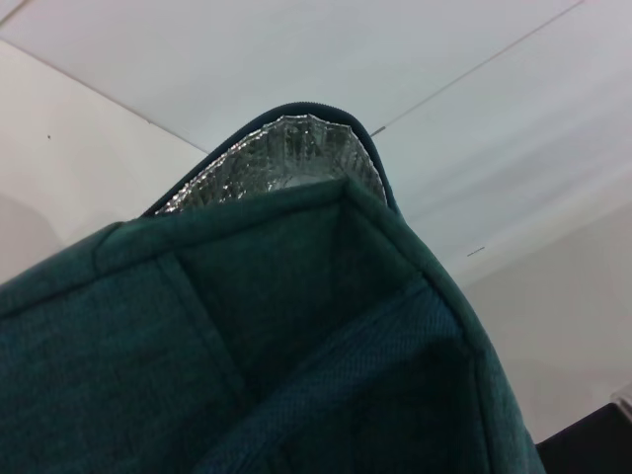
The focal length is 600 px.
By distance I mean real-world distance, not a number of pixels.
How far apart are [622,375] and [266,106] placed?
1.300 m

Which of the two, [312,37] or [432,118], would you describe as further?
[432,118]

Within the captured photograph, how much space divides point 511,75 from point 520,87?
40mm

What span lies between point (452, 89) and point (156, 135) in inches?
12.23

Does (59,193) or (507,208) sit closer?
(59,193)

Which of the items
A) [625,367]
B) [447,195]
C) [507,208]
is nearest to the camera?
[447,195]

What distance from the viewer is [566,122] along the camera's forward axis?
81.5cm

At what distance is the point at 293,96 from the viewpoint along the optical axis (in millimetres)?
545

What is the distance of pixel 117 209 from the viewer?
403 millimetres

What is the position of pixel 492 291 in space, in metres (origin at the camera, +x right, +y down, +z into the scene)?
(0.471, 0.135, 1.559)

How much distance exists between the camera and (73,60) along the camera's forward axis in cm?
41.8

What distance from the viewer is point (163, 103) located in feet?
1.611

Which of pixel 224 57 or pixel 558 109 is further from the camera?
pixel 558 109

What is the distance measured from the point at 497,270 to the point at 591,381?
0.349m

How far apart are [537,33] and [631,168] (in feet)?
2.178

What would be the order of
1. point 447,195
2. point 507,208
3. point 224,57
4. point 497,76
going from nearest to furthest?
point 224,57, point 497,76, point 447,195, point 507,208

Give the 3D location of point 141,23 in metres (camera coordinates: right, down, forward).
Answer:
(-0.113, -0.146, 0.409)

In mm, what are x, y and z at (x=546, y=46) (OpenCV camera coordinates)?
(241, -196, 619)

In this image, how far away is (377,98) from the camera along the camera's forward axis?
0.595 m

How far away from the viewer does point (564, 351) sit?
59.45 inches

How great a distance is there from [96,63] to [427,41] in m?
0.283

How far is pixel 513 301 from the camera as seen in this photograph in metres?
1.544

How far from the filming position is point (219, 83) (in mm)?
493
